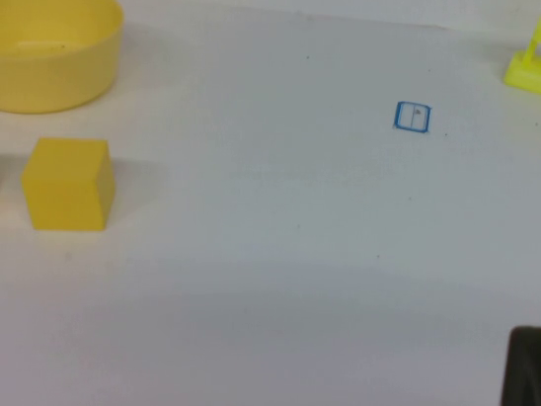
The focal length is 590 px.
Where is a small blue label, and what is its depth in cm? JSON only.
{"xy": [411, 116], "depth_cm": 45.1}
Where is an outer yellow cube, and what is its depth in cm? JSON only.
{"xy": [69, 175], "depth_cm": 30.7}
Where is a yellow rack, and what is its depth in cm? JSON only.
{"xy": [534, 72], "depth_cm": 48.6}
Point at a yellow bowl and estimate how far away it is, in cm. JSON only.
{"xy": [60, 28], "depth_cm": 46.4}
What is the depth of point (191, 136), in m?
0.41
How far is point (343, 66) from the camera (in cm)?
50.0
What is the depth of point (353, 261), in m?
0.34
